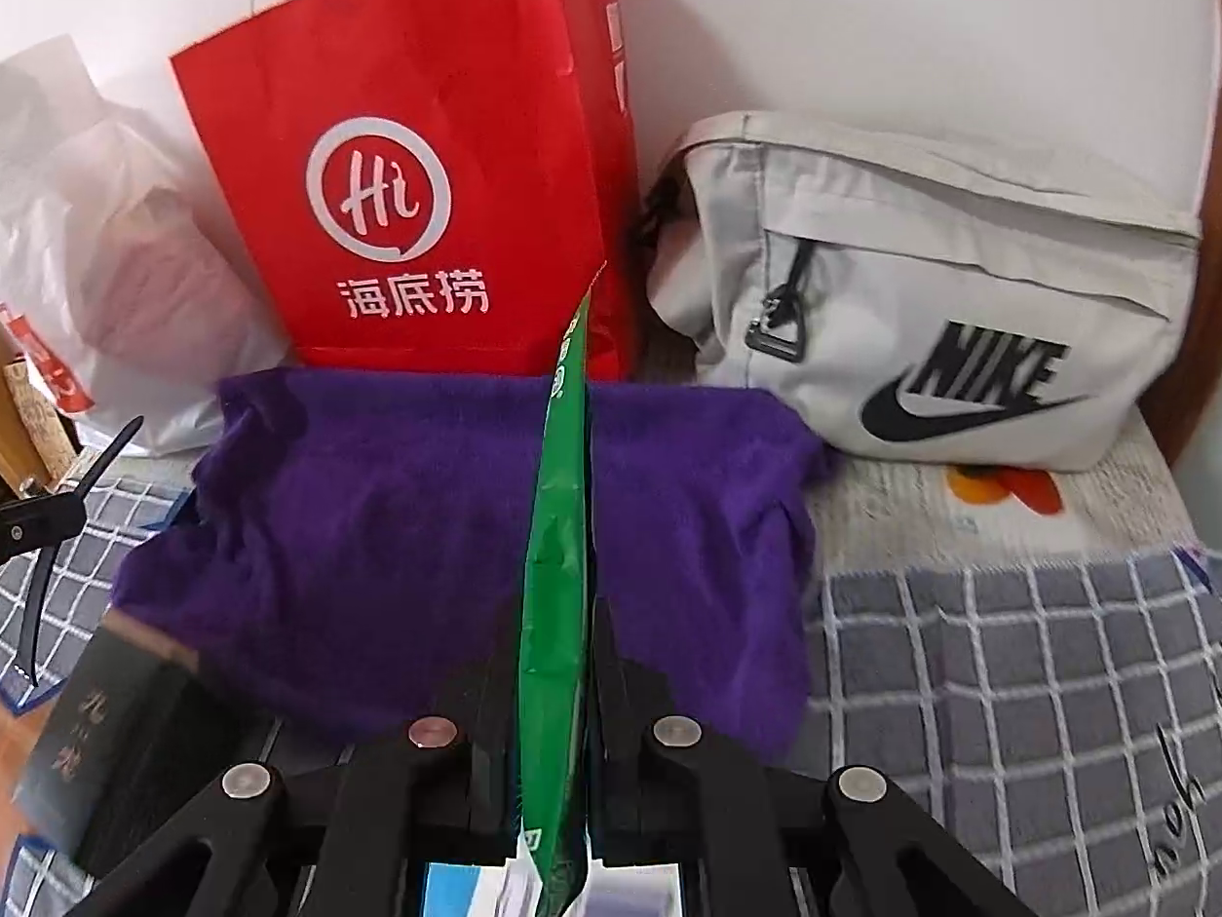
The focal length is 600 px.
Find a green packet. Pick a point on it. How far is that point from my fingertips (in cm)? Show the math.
Where the fingertips would meet: at (559, 627), depth ~ 12.9 cm
Green packet: at (560, 834), depth ~ 7.2 cm
Forward = object depth - fingertip depth = 7.2 - 12.9 = -5.7 cm
Right of the fingertips ~ 0.0 cm
Down from the fingertips ~ 1.5 cm
Total distance = sqrt(forward**2 + right**2 + down**2) = sqrt((-5.7)**2 + 0.0**2 + 1.5**2) = 5.9 cm
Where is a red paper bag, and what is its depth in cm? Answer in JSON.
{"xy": [420, 134], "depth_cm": 25.1}
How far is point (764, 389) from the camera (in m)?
0.30
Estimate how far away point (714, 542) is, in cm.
27.6
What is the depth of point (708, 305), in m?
0.31
